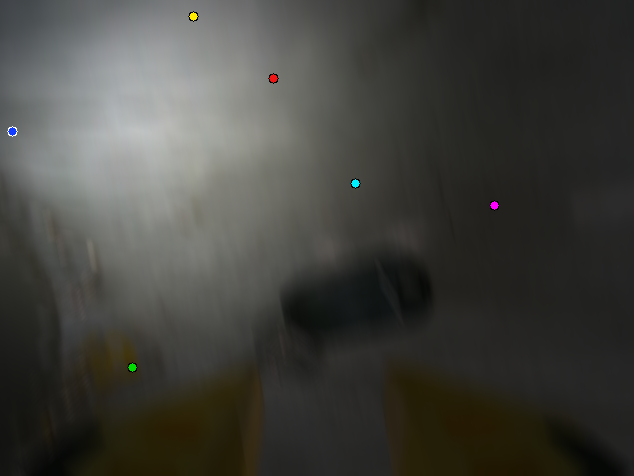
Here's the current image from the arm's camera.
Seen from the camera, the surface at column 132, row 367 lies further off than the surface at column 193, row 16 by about 83 millimetres.
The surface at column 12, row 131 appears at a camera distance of 134 millimetres.
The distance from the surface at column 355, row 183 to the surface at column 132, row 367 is 139 millimetres.
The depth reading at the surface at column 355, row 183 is 101 millimetres.
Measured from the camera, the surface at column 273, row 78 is 95 millimetres away.
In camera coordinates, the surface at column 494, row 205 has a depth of 92 millimetres.
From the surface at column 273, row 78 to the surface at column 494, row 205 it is 60 millimetres.
